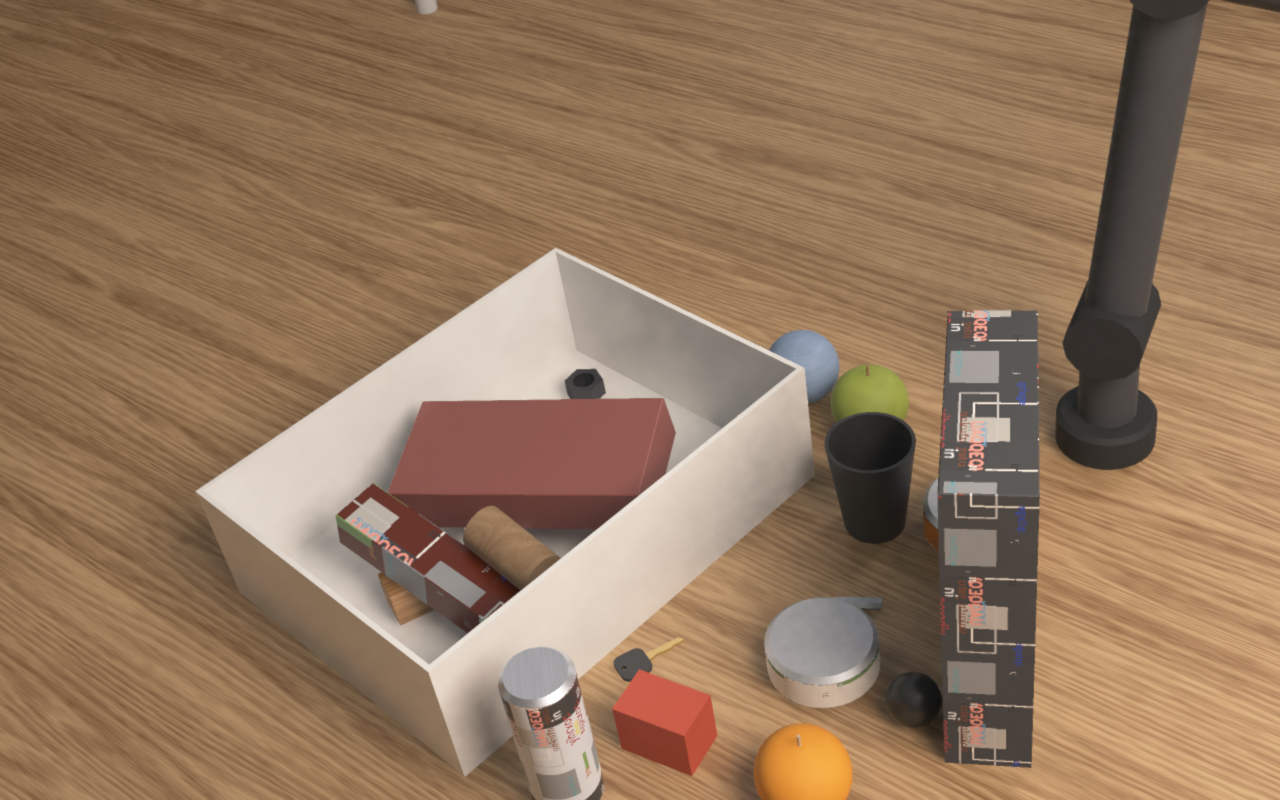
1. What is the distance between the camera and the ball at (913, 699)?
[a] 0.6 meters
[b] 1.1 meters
b
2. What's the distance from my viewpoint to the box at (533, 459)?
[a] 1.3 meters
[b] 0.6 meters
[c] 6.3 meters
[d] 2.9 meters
a
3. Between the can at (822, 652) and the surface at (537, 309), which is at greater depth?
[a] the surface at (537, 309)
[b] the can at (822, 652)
a
